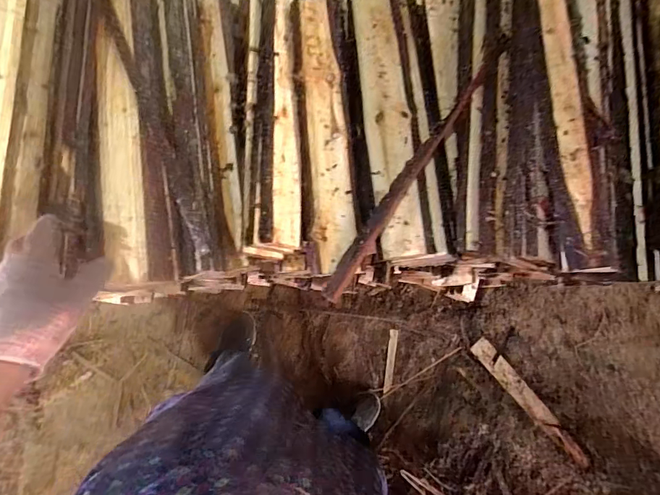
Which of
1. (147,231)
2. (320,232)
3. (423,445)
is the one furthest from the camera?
(423,445)

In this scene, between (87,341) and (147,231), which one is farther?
(87,341)

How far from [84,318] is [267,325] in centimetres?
58.7

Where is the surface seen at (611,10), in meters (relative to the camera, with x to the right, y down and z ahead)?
(0.402, -0.338, 0.581)

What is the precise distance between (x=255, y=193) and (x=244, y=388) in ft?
1.062

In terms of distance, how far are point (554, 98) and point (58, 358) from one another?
1.498m

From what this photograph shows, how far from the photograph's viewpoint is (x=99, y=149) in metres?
0.573

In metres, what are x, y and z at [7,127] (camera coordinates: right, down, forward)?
(-0.437, -0.163, 0.557)

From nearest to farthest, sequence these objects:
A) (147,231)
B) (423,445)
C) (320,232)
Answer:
(147,231) → (320,232) → (423,445)

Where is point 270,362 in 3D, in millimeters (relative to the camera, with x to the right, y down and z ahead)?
(-191, 368, 1313)

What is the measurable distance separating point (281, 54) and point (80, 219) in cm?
40.5

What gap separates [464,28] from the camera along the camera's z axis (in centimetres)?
68.1

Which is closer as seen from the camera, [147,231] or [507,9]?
[147,231]

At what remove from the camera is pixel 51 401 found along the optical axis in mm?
1293

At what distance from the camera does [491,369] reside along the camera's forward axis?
4.212ft

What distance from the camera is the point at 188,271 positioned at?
59.4 cm

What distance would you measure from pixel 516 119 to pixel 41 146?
683 mm

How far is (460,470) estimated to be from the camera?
1.228 m

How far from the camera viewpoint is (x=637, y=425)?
1239 mm

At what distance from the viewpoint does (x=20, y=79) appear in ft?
1.852

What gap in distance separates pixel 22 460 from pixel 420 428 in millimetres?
1224

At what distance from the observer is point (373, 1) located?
2.320 ft

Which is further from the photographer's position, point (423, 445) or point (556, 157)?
point (423, 445)
